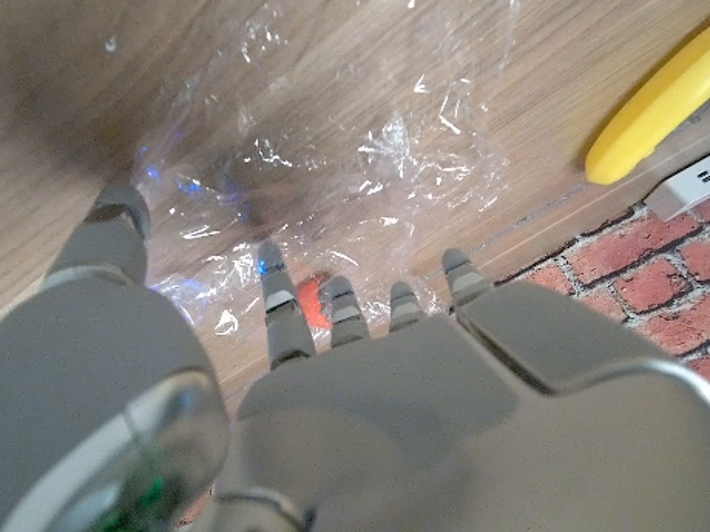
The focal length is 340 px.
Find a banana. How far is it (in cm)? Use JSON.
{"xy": [686, 84], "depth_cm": 22.9}
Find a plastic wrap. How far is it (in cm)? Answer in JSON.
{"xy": [331, 147], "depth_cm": 16.7}
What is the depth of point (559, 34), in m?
0.173
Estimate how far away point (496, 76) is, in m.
0.178
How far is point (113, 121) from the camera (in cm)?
11.6
